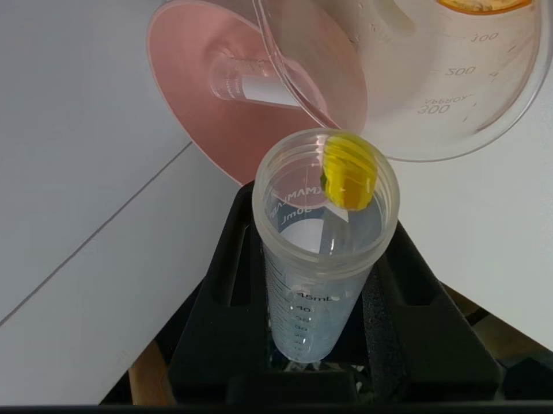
Estimate depth: the round pink bowl at <184, 86>. (in meters) Round it.
Answer:
0.27 metres.
Compute the depth of the spot at <218, 385> in camera coordinates. (in meters) Round it.
Answer:
0.06 metres.
Depth reading at the spot at <495, 267>? (in meters) Round it.
Answer:
0.31 metres.
distance from camera to the spot at <75, 172>? (in meters) Round it.
Answer:
0.32 metres.
Which one is less deep in the scene, the spot at <172, 283> or the spot at <96, 338>?
Answer:
The spot at <96, 338>.
Work out how much farther the spot at <510, 217> lies from the camera than the spot at <406, 324> does. (in meters) Round it.
Answer:
0.18 metres.
